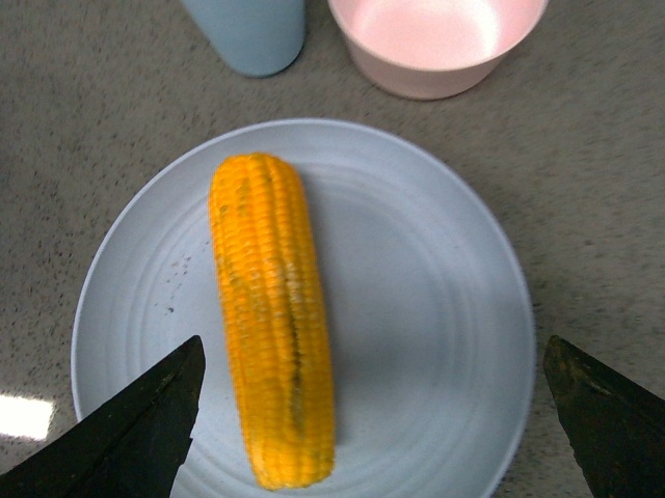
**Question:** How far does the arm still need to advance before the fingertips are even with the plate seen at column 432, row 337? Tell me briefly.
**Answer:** 9 cm.

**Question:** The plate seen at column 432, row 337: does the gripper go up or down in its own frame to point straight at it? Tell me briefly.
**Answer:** Go down.

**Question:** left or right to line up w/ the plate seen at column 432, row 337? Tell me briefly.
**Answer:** Easy: right.

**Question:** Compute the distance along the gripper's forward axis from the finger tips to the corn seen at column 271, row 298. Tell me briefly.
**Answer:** Around 7 cm forward.

